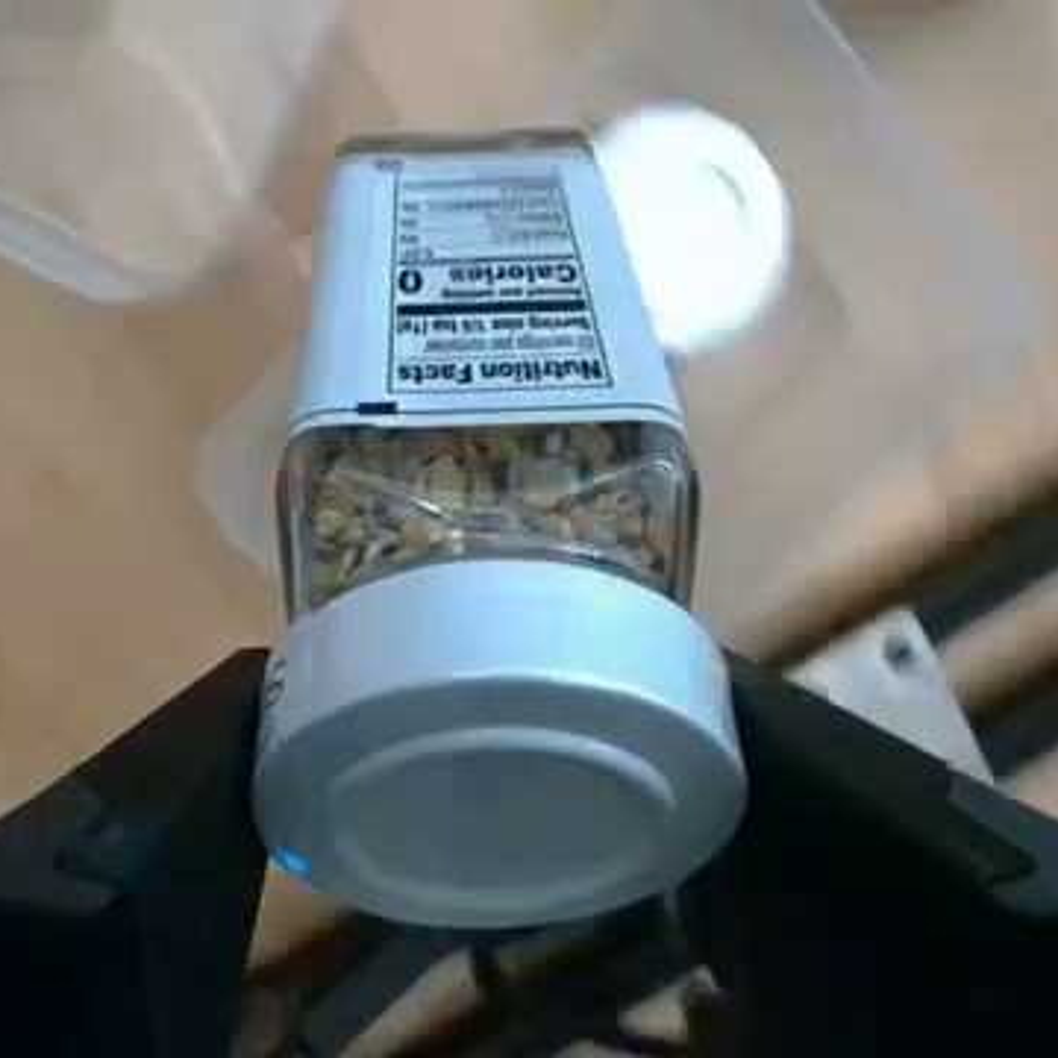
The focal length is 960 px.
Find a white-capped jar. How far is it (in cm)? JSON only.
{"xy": [501, 774], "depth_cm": 8.1}
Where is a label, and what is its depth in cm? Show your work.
Position in the image: (495, 304)
Edge pixels: (392, 279), (586, 279)
Size in pixels = 586 - 392 = 194 px
Physical size ≈ 2.4 cm
Depth = focal length * physical size / size in pixels = 960 * 2.4 / 194 = 11.9 cm
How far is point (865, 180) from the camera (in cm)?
28.8
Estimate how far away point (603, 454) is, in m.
0.093
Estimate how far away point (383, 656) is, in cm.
7.9
